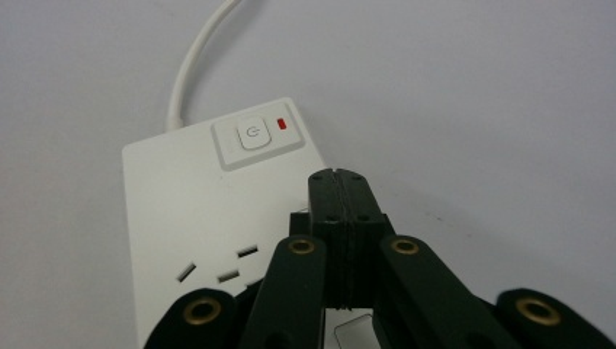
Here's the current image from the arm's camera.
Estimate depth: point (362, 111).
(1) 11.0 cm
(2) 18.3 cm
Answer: 2
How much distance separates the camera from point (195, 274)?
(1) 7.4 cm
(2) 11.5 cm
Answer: 2
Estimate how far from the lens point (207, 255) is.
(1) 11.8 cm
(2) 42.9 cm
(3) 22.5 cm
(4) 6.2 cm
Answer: 1
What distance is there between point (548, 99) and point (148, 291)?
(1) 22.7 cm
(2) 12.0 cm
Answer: 1
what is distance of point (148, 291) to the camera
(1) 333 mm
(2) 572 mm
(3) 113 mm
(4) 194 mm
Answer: 3
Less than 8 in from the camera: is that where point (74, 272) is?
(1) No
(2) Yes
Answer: 2
